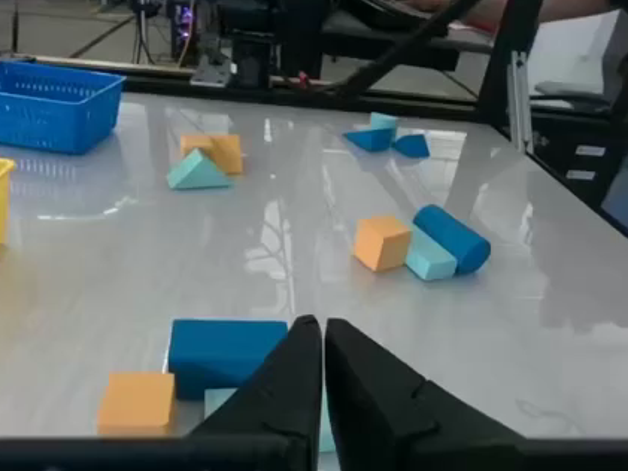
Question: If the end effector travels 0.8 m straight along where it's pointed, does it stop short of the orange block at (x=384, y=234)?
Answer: No.

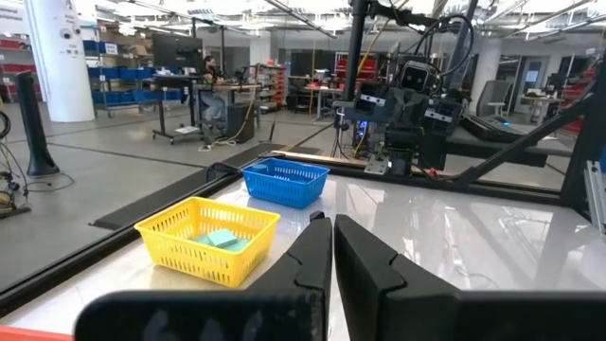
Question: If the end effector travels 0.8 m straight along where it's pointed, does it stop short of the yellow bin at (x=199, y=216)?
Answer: No.

